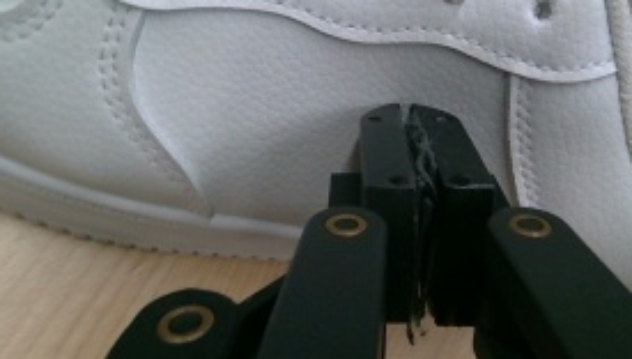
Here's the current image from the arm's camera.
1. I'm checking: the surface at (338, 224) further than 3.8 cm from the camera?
Yep
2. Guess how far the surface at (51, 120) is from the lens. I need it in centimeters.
About 10.1 cm.
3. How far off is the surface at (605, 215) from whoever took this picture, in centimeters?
The surface at (605, 215) sits about 10.7 cm away.
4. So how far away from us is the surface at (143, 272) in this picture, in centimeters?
I'd say 12.6 cm.
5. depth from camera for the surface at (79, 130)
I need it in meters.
I'd estimate 0.103 m.
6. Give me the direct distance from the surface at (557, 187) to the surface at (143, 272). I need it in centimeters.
9.9 cm or so.
